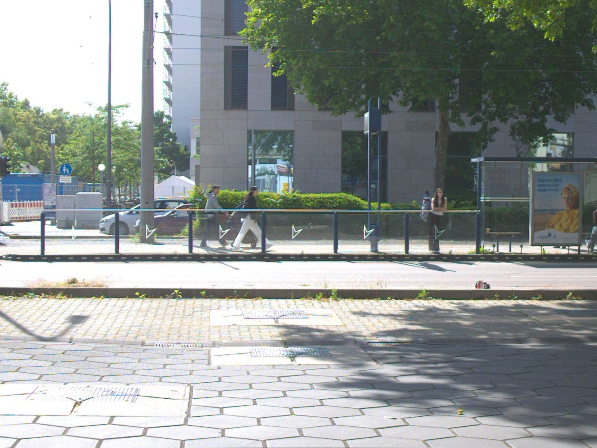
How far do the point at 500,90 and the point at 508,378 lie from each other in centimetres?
4768

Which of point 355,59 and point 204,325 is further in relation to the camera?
point 355,59

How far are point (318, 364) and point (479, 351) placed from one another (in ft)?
6.69

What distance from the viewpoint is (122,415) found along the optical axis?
29.2ft

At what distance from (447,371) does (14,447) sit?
4866 millimetres

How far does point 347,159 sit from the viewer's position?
68.1 metres

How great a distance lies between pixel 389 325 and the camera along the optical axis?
49.4 feet

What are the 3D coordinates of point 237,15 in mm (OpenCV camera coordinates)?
(-3266, -10978, 67801)

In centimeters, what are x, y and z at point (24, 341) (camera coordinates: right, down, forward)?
(-287, 122, 1339)

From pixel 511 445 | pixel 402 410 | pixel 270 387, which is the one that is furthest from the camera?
pixel 270 387

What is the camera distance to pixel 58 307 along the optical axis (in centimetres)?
1627

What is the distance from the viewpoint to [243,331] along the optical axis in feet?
47.7

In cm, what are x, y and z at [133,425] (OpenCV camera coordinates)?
(-110, 133, 854)

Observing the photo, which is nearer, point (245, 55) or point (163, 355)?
point (163, 355)

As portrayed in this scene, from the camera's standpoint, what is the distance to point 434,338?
14.1 m

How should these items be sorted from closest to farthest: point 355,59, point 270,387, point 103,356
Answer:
point 270,387 → point 103,356 → point 355,59

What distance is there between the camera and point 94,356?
40.4 feet

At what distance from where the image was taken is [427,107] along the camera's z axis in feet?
182

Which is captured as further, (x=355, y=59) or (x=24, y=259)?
(x=355, y=59)

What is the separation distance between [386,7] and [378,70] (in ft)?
11.4

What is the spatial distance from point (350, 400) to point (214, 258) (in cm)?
2130

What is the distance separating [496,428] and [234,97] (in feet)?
196

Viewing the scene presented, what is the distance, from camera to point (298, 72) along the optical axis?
5746 centimetres
